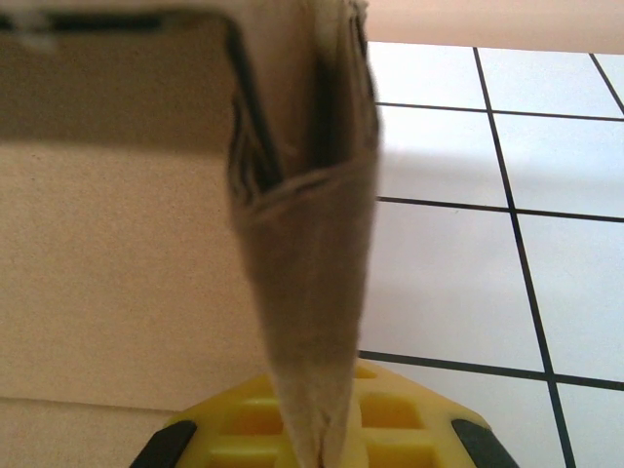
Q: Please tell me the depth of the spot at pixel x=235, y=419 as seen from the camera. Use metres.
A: approximately 0.07 m
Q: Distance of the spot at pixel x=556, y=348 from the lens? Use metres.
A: approximately 0.18 m
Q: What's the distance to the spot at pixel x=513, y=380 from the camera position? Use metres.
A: approximately 0.17 m
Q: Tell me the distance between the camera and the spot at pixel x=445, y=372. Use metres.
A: approximately 0.17 m
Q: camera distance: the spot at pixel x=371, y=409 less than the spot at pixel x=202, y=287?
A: yes
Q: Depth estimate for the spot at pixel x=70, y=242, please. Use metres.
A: approximately 0.09 m
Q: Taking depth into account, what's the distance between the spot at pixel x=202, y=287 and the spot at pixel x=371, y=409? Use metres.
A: approximately 0.05 m
